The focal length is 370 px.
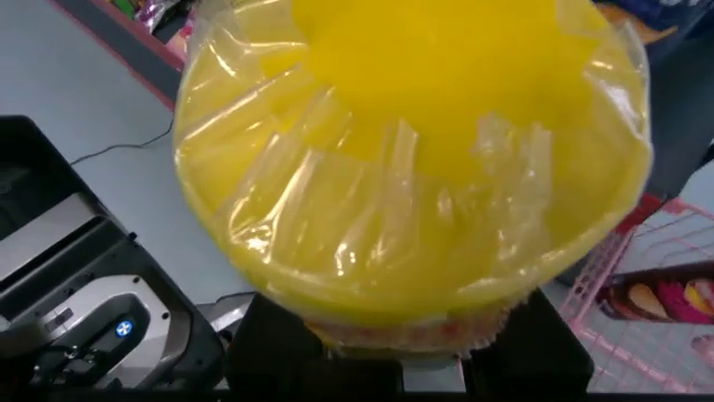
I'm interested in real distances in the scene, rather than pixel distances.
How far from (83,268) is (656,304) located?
679 mm

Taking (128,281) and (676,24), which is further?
(128,281)

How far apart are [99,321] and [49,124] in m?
1.689

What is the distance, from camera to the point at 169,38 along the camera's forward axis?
1024 mm

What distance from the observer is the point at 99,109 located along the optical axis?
5.236 ft

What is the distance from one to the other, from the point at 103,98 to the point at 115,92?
62 millimetres

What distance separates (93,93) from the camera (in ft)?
5.367

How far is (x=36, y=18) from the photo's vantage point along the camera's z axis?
1.877 metres

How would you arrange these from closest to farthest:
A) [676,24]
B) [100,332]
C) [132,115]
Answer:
[676,24] < [100,332] < [132,115]

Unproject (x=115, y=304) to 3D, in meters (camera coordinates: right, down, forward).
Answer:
(-0.266, 0.111, 0.405)

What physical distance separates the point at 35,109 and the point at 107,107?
0.373 metres

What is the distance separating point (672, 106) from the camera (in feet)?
0.939

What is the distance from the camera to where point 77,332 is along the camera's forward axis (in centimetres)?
38.4

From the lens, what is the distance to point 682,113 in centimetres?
28.4

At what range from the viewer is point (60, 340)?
37.7 centimetres

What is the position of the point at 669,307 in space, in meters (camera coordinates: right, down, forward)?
(0.361, 0.119, 0.419)

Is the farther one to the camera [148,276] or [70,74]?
[70,74]

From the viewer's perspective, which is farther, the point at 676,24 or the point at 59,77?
the point at 59,77

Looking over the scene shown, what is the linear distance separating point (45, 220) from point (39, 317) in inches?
4.68

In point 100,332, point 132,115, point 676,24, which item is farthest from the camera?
point 132,115

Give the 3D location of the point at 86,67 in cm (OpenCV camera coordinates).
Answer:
(-125.6, -63.8, 169.8)

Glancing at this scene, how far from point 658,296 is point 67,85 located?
86.48 inches

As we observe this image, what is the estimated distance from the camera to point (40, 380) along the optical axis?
35.2 centimetres
